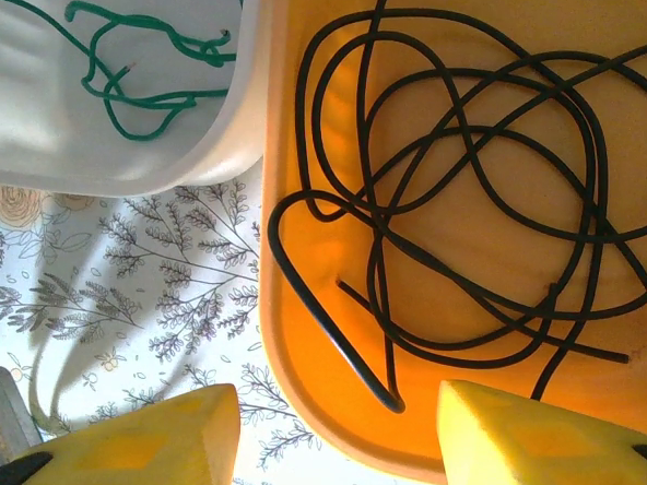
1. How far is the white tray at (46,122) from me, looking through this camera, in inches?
The depth is 9.0 in.
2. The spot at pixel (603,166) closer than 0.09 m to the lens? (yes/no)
No
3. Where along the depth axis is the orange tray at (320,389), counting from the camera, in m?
About 0.142 m from the camera.
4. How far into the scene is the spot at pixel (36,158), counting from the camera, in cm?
It's about 21.4 cm away.
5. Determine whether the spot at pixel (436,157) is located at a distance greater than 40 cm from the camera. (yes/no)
No
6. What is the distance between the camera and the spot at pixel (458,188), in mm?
The depth is 178 mm.
